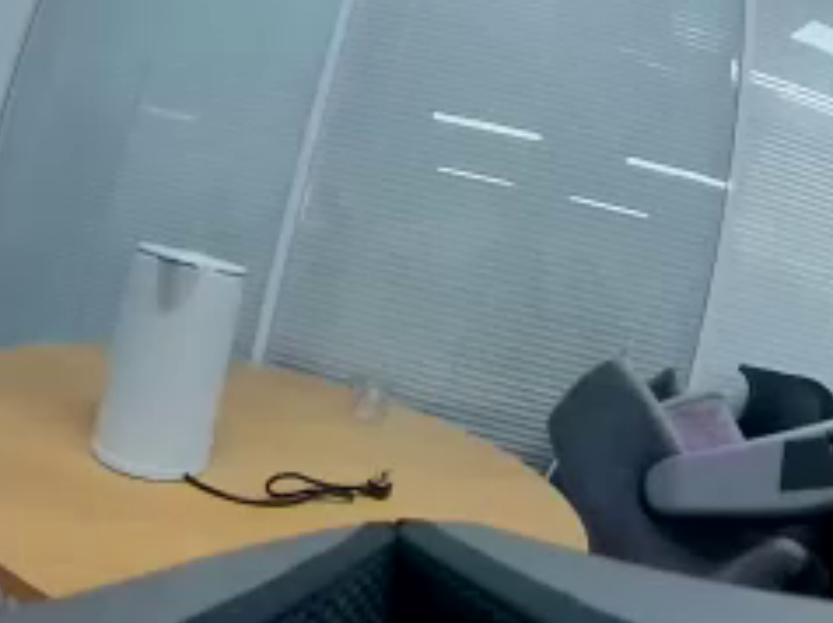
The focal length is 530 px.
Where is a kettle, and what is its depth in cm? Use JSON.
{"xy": [169, 365], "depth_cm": 54.9}
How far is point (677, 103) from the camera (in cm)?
129.0
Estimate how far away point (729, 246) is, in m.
1.260
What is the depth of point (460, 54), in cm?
134.8
